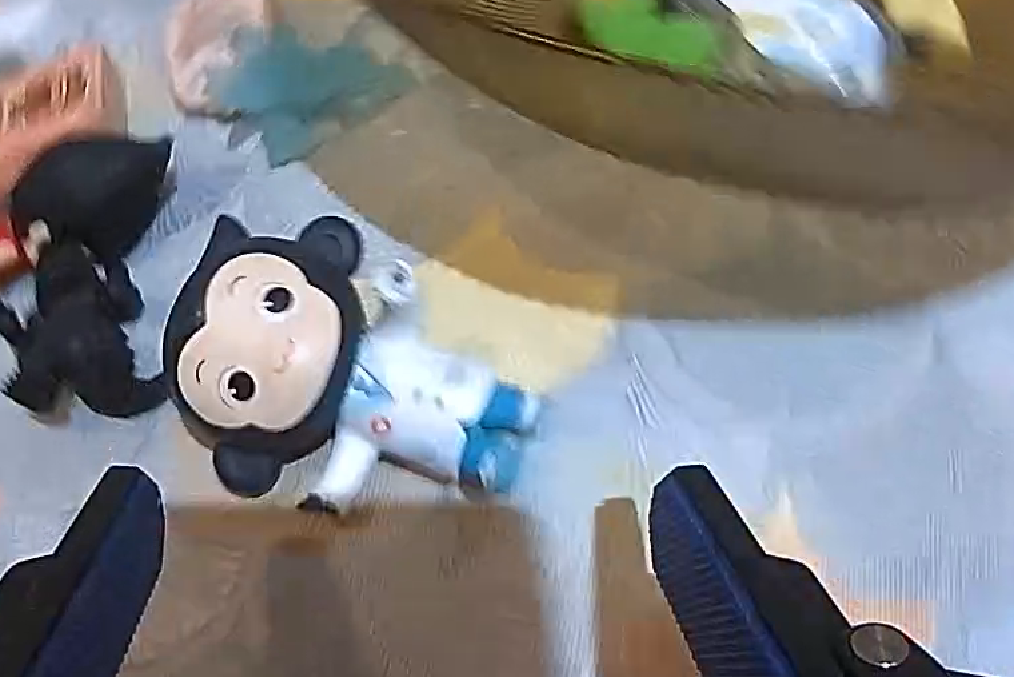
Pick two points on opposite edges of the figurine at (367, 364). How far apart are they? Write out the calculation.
Actual span ≈ 5.7 cm
Endpoints: (164, 364), (482, 364)
Span in the image = 482 − 164 = 318 px
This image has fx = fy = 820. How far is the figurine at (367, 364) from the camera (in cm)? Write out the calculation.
Distance from the camera = focal length × actual span / span in the image = 820 × 5.7 / 318 = 14.7 cm
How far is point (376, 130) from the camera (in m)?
0.212
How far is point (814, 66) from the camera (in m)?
0.176
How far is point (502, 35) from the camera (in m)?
0.116
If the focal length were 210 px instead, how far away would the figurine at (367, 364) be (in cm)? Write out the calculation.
Distance from the camera = focal length × actual span / span in the image = 210 × 5.7 / 318 = 3.8 cm
